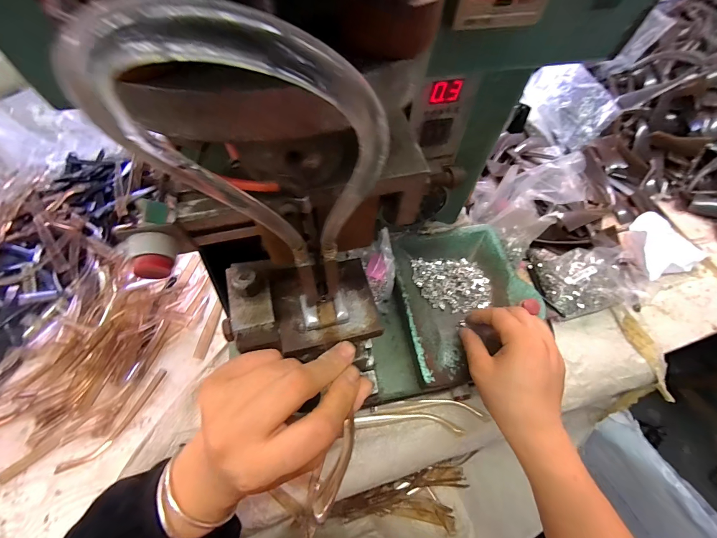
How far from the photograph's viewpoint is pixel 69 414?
366 millimetres

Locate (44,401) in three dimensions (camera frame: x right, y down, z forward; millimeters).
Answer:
(-367, 155, 372)

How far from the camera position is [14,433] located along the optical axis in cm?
36.0

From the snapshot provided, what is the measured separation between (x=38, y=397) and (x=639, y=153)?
1061 mm

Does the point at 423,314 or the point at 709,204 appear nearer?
the point at 423,314

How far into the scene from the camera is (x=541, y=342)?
0.294 metres

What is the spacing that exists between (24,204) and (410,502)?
0.686 metres

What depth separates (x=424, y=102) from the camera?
252 millimetres

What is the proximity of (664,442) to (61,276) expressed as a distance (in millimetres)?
2370

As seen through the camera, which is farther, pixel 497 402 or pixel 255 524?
pixel 255 524

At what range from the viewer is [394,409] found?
38.4cm

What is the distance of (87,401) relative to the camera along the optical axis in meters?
0.375

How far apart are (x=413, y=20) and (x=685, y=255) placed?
2.236 feet

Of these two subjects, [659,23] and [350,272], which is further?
[659,23]

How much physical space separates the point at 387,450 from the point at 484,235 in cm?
29.9

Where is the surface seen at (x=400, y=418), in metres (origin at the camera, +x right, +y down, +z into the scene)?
(0.050, 0.179, 0.380)

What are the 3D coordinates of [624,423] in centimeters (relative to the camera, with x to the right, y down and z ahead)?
(51.9, 30.2, 62.1)

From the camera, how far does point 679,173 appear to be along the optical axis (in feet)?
2.119

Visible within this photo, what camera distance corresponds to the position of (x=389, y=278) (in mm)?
391

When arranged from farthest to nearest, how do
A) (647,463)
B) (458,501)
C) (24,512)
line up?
(647,463), (458,501), (24,512)

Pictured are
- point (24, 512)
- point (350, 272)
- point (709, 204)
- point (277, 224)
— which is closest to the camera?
point (277, 224)

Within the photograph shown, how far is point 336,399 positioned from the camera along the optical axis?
0.181m

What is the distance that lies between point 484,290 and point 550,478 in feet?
0.670
